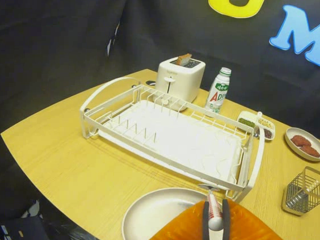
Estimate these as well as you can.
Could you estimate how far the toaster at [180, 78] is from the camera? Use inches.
The camera is 21.7 in from the toaster at [180, 78].

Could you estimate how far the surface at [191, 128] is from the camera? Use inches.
The camera is 20.8 in from the surface at [191, 128].

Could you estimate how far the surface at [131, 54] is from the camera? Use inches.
The camera is 38.9 in from the surface at [131, 54].

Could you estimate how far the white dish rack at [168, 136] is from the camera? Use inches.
The camera is 19.2 in from the white dish rack at [168, 136].

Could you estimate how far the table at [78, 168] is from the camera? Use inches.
The camera is 14.7 in from the table at [78, 168].

